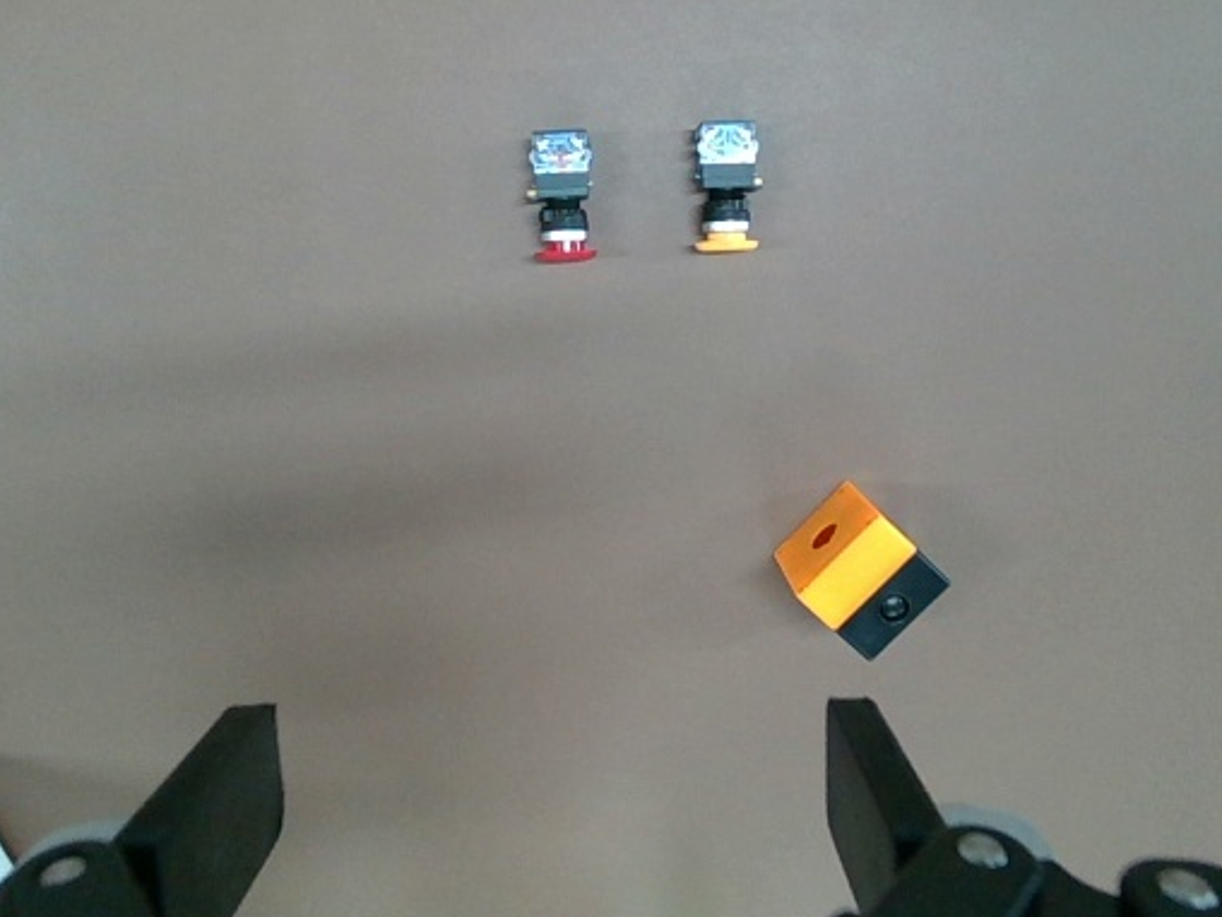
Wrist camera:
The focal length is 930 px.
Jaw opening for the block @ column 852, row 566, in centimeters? Roughly 8.9 centimeters.
